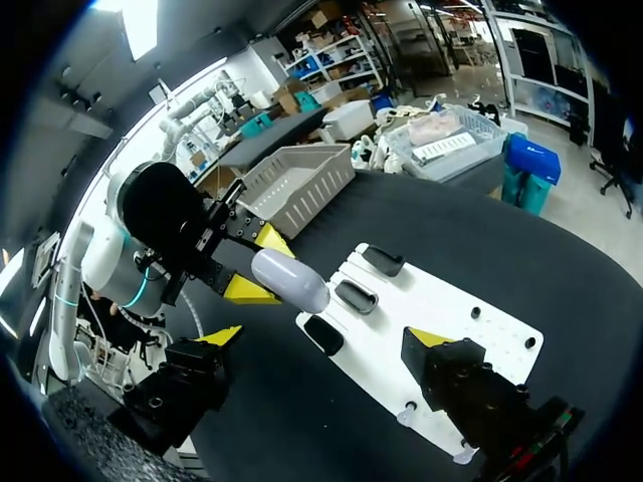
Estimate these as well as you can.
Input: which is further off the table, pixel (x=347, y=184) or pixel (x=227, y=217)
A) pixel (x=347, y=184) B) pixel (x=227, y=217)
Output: B
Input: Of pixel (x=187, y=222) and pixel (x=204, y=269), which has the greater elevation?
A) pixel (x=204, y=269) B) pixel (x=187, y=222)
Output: B
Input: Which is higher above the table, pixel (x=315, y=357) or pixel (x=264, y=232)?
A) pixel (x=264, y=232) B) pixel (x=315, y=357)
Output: A
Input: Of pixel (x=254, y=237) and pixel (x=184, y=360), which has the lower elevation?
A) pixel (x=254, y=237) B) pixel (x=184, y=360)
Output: A
